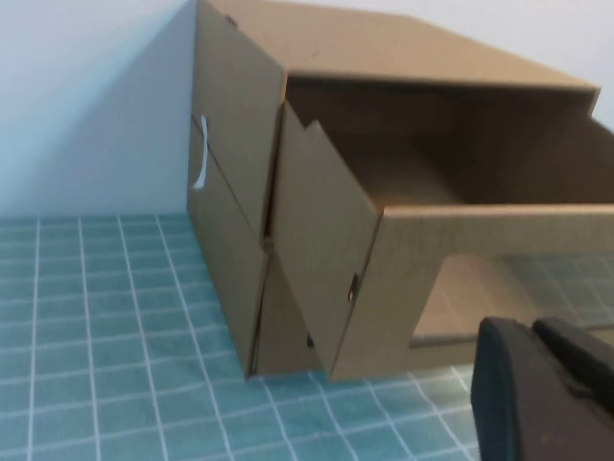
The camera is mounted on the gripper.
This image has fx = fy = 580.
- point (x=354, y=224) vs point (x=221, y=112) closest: point (x=354, y=224)
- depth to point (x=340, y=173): 32.3cm
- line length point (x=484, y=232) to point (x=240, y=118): 25.1cm
